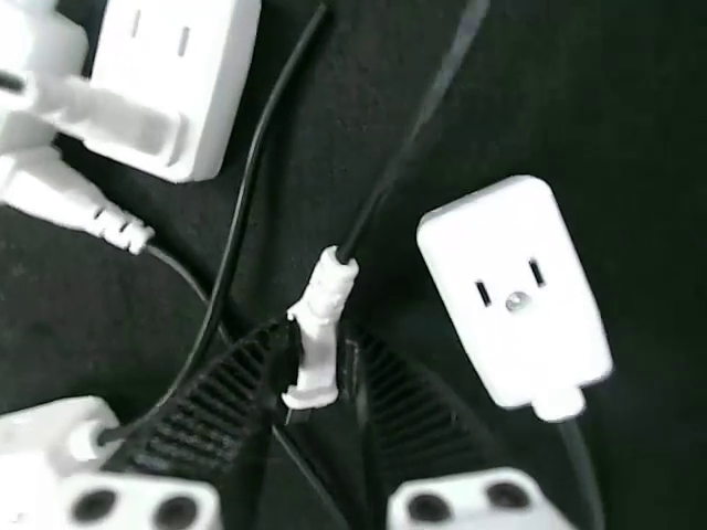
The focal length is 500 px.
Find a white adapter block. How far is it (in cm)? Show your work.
Location: (497, 247)
Opposite edges: (474, 194), (570, 416)
Size in the image = √((570 - 474)² + (416 - 194)²) = 242 px
Real size ≈ 5.7 cm
Depth = focal length · real size / size in the image = 500 · 5.7 / 242 = 11.8 cm
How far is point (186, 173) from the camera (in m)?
0.12
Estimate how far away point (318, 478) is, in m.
0.15
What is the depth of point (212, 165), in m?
0.12
